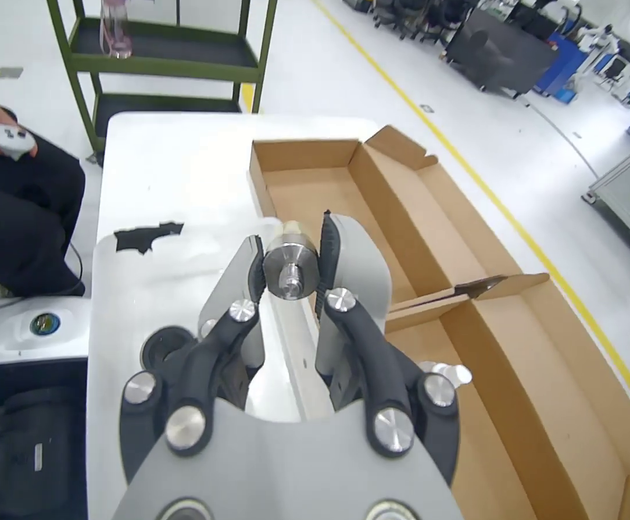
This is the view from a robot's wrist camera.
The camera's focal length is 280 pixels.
Can you measure the stubby metal cylinder at pixel (x=287, y=270) to point (x=466, y=515)?
about 0.391 m
Give me the range from the camera to point (x=462, y=23).
about 2.896 m
what depth is point (x=477, y=157) at
about 1.906 m
